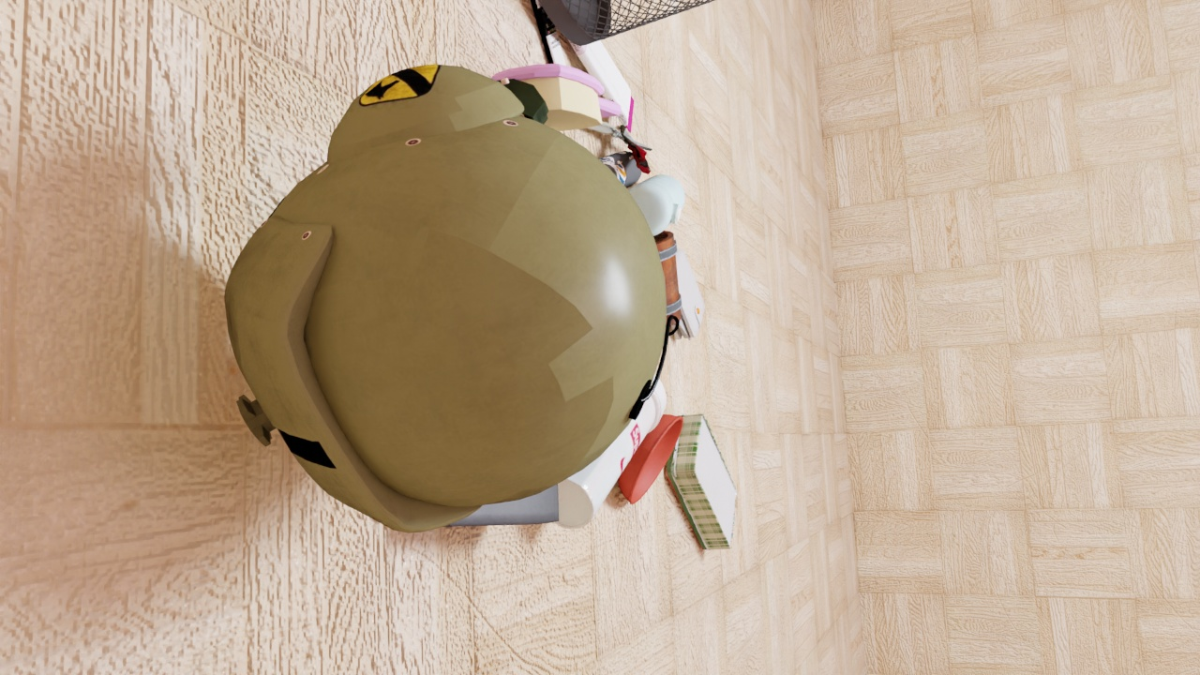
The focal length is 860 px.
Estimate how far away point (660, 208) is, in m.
1.075
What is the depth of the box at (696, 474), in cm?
128.2
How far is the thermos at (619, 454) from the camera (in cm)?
91.0
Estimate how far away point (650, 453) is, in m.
1.023
